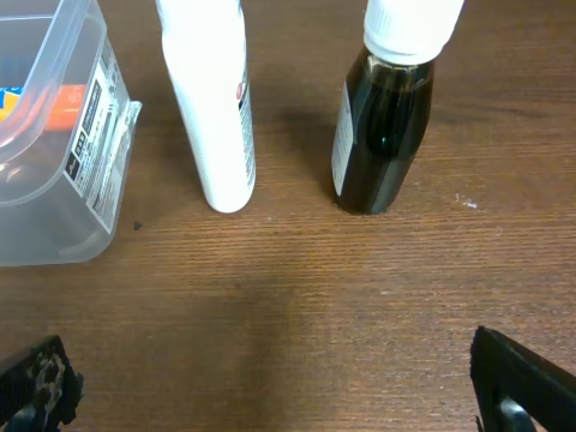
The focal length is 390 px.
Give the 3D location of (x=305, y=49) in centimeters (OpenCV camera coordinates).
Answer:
(1.2, -12.1, 28.6)

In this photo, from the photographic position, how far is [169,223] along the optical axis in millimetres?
211

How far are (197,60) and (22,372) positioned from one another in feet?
0.345

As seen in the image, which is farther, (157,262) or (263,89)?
(263,89)

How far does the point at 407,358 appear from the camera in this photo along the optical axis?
179 mm

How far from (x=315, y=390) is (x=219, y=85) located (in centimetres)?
13.3

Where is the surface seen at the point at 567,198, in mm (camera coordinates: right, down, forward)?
(150, -9, 223)

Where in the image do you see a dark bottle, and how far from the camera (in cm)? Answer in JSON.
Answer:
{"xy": [383, 137], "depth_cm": 16.4}

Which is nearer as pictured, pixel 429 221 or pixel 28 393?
pixel 28 393

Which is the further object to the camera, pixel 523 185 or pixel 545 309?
pixel 523 185

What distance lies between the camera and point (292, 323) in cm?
18.5

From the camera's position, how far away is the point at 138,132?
0.244 metres

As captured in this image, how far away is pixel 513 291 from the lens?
0.642 feet

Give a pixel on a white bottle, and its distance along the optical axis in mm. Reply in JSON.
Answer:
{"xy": [215, 108], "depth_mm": 146}

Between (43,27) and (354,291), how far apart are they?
8.72 inches

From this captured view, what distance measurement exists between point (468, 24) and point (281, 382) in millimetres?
286

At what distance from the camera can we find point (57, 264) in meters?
0.197

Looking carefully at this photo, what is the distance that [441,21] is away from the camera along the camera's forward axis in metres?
0.129

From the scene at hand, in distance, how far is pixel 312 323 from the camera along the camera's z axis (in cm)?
18.6
